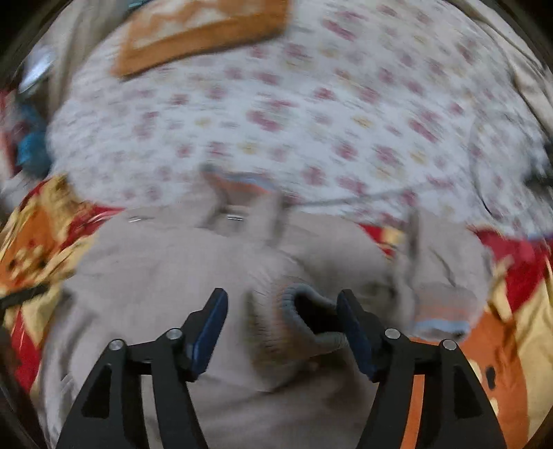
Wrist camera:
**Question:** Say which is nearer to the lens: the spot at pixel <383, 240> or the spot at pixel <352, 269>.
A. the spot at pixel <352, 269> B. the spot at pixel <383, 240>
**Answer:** A. the spot at pixel <352, 269>

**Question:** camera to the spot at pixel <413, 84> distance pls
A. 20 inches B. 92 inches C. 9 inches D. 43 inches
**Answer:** C. 9 inches

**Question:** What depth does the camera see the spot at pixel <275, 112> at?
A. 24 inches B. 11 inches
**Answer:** B. 11 inches

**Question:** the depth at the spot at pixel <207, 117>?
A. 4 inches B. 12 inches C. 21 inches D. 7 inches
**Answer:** B. 12 inches

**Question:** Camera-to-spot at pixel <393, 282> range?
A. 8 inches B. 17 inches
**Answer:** A. 8 inches

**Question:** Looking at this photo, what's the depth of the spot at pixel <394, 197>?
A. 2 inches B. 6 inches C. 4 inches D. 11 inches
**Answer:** D. 11 inches

